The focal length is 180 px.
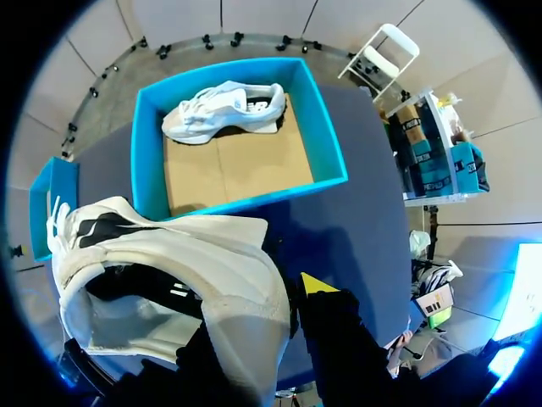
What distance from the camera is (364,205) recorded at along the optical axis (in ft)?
1.508

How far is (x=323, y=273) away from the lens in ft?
1.401

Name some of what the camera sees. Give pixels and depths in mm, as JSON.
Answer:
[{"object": "box", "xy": [326, 128], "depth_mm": 306}]

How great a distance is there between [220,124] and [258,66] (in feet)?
0.514

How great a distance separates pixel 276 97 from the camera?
11.76 inches

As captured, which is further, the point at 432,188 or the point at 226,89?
the point at 432,188

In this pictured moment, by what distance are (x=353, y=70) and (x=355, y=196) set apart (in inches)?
64.82

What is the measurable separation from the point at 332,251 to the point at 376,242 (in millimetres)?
149

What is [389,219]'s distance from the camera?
0.477m

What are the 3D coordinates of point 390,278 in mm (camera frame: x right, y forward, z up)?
(351, 473, -227)

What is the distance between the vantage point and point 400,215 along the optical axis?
0.489 m

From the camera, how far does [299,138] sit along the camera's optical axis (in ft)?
1.395

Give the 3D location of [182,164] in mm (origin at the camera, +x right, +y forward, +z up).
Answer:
(-239, 367, 106)

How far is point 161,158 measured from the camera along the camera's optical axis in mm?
345

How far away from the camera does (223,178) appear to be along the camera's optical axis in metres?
0.386

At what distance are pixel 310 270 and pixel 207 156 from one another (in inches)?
14.66

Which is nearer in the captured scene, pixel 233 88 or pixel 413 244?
pixel 233 88

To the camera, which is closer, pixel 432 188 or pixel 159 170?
pixel 159 170
